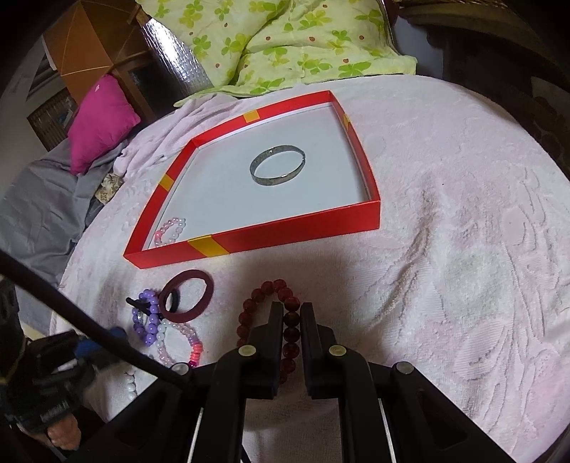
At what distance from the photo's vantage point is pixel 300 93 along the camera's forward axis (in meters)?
0.408

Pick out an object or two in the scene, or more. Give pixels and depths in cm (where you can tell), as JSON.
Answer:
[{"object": "red tray", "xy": [285, 228], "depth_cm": 15.5}, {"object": "dark red bead bracelet", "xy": [265, 289]}]

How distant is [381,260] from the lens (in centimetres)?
14.0

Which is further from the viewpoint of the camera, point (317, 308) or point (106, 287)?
point (106, 287)

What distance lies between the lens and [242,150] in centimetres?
28.4

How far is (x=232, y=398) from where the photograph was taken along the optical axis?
54mm

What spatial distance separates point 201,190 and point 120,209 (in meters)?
0.291

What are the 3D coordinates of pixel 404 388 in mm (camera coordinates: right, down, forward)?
(39, 46, 55)

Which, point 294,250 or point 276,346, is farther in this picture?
point 294,250

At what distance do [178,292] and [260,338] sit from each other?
128 mm

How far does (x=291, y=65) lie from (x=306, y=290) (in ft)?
2.377

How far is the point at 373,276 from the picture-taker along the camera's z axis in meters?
0.136

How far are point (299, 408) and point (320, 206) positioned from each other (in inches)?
5.96

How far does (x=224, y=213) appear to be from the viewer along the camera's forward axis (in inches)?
8.50

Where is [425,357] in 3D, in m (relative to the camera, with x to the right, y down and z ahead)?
(0.079, 0.062, 0.097)

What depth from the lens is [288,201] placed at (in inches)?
7.67

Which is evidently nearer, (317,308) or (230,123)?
(317,308)

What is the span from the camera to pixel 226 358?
7.3cm
